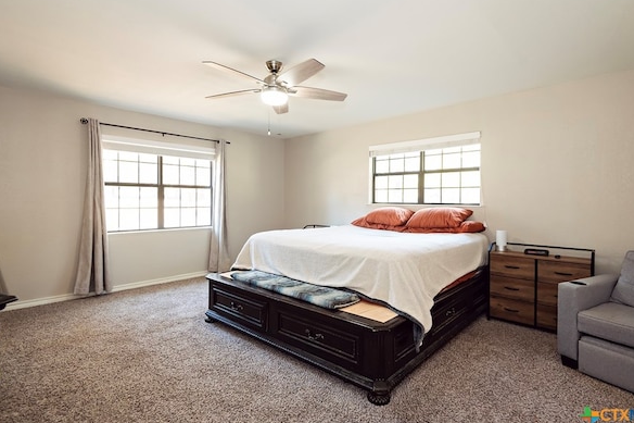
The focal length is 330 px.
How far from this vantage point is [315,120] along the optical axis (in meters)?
4.98

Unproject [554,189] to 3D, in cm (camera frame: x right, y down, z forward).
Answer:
(254, -23, 341)

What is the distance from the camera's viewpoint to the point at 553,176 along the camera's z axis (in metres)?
3.42

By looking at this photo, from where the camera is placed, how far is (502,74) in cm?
312

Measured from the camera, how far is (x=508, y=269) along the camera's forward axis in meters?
3.26

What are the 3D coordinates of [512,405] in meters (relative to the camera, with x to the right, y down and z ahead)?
(1.20, 1.18, 1.97)

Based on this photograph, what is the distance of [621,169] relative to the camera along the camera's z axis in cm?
302

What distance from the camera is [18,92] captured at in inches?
149

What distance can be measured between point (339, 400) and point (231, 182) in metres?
4.34

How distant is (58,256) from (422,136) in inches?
194

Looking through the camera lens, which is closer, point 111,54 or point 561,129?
point 111,54

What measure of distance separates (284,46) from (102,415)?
2.75 metres

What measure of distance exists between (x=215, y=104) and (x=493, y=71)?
3.23 meters

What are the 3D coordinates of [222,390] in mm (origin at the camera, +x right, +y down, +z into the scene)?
(-620, 1175, 2175)

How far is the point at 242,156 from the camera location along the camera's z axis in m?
5.84

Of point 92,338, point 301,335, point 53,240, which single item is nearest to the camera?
point 301,335

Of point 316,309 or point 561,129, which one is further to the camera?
point 561,129

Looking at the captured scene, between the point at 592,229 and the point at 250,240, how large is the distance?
350 cm

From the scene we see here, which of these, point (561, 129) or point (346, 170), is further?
point (346, 170)

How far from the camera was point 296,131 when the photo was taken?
18.9ft

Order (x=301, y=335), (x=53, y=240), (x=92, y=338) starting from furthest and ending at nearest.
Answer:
(x=53, y=240) → (x=92, y=338) → (x=301, y=335)

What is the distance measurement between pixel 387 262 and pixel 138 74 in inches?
117

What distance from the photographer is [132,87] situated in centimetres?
360
